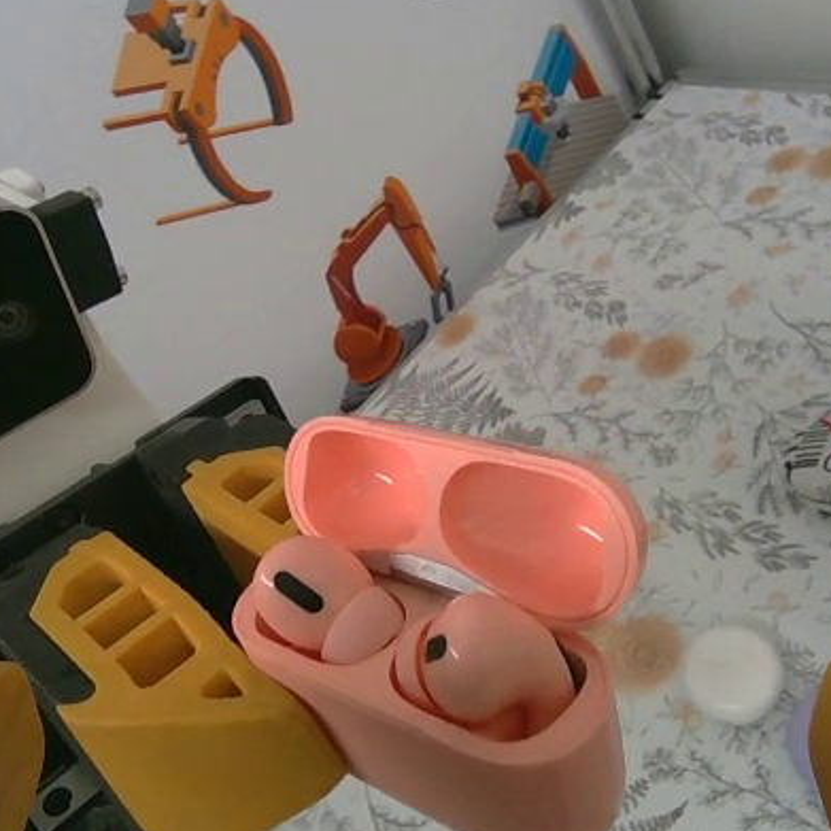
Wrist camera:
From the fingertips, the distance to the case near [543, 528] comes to 28 millimeters.
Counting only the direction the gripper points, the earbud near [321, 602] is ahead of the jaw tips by 22 millimeters.
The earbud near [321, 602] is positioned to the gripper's left.
